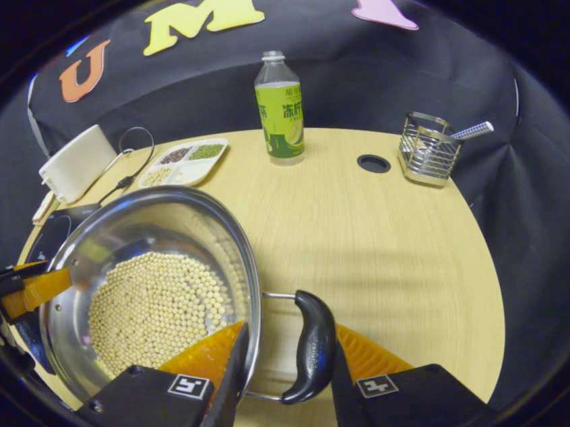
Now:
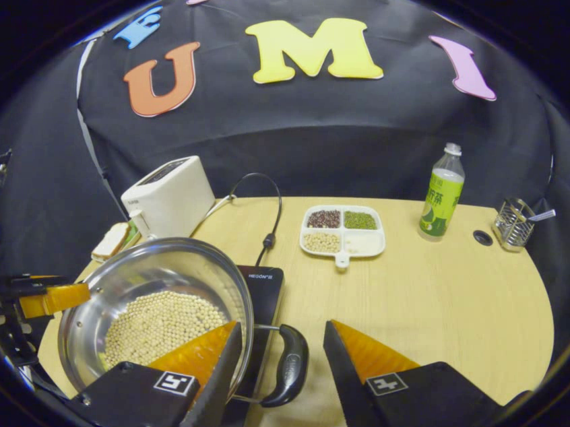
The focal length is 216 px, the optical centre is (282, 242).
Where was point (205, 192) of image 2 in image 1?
[105, 152]
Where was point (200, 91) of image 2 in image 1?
[107, 73]
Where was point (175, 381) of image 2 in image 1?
on the gripper
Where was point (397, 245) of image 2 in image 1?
[235, 172]
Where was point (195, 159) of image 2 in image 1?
[94, 127]
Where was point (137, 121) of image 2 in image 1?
[67, 107]
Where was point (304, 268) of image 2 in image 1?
hidden
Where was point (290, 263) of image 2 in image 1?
hidden
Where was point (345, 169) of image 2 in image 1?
[230, 109]
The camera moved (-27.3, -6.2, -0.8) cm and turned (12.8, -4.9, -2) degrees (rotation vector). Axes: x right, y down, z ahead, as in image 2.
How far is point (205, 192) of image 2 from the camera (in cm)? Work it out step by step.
In image 1: (105, 152)
Lens distortion: too large to triangulate
Depth ≈ 52.5 cm
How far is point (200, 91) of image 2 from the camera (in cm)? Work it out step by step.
In image 1: (107, 73)
Lens distortion: too large to triangulate
Depth ≈ 44.9 cm
